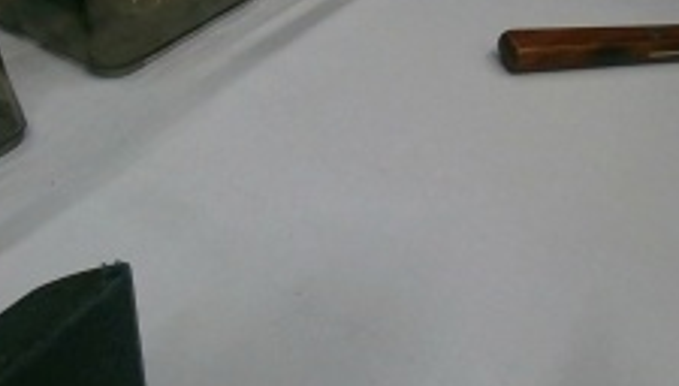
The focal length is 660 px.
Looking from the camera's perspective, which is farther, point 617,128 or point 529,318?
point 617,128

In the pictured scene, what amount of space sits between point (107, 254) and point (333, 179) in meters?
0.065

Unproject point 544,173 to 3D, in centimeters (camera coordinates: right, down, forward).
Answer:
(6.4, -0.6, 20.0)

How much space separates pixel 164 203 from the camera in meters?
0.186

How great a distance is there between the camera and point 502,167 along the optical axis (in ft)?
0.660

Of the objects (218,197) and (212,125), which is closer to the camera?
(218,197)

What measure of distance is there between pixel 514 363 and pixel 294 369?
5.2 centimetres

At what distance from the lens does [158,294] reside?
0.536ft

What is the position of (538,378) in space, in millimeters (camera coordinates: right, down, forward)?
(47, 44, 147)

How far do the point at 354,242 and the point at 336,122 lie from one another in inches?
2.06

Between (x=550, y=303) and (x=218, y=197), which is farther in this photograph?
(x=218, y=197)

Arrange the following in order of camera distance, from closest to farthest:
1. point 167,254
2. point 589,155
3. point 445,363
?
point 445,363 → point 167,254 → point 589,155

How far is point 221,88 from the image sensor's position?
0.736ft

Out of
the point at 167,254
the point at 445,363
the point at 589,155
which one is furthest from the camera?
the point at 589,155

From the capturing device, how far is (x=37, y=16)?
227 mm

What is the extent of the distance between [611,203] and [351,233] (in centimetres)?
8.0

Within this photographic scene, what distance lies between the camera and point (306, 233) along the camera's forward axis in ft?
0.587

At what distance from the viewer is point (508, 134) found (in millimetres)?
214

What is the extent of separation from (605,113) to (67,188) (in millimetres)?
173

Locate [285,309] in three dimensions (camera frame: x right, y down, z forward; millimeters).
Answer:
(-13, 29, 161)

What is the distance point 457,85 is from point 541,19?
2.56 inches

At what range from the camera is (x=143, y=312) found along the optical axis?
160 millimetres

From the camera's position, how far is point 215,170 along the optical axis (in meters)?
0.196
